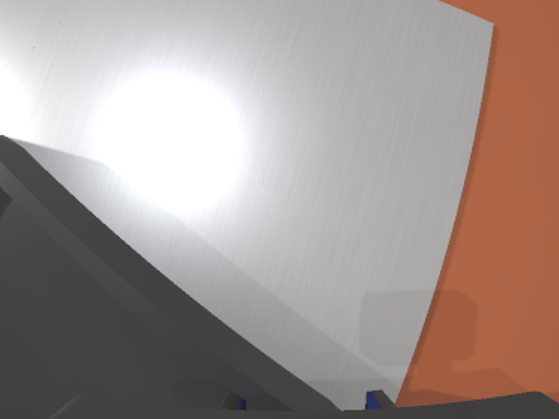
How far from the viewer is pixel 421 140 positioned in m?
0.164

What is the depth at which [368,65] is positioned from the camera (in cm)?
16.5

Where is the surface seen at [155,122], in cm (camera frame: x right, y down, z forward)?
(-5.1, -3.6, 16.5)

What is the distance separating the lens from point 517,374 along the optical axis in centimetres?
16.2

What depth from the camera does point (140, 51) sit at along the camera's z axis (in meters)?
0.166

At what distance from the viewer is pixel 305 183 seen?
0.536ft

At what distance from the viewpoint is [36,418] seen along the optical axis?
15.7cm

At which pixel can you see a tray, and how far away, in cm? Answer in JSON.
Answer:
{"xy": [6, 323], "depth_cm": 15.9}

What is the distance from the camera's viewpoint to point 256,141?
164 millimetres

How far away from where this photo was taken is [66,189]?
0.164m

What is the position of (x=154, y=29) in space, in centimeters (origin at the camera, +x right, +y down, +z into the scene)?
(-5.5, -8.0, 16.7)

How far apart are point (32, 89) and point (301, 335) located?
16.4cm
